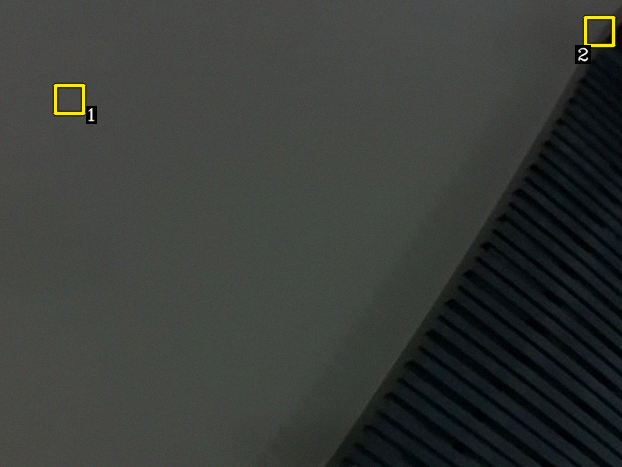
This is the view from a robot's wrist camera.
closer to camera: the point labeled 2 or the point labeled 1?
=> The point labeled 1
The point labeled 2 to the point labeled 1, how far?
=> ~295 millimetres
